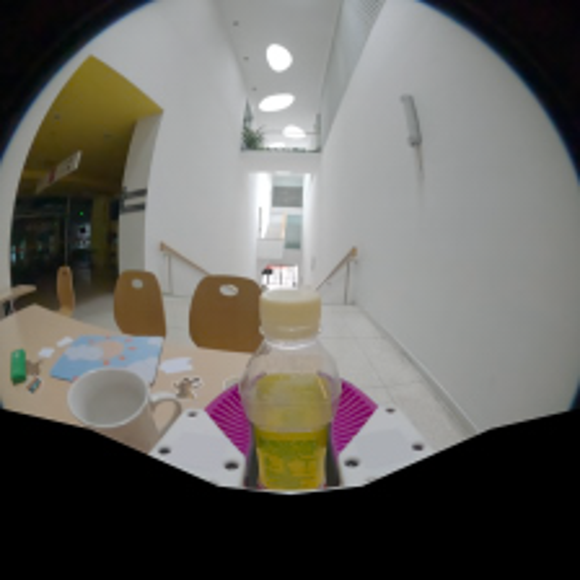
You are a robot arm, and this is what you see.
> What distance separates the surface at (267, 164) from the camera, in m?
Along the camera's viewing axis, the surface at (267, 164) is 7.200 meters out.
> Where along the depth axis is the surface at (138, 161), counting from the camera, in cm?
Relative to the camera, the surface at (138, 161) sits at a depth of 251.1 centimeters.
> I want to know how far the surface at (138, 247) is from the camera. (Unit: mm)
In camera coordinates, the surface at (138, 247) has a depth of 2876 millimeters.
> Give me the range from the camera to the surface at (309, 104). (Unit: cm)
The surface at (309, 104) appears at a camera distance of 685.9 centimeters.
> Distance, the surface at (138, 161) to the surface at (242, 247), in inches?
Straight-line distance, the surface at (138, 161) to the surface at (242, 247): 207.1 inches.
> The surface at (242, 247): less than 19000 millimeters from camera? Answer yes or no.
Yes.
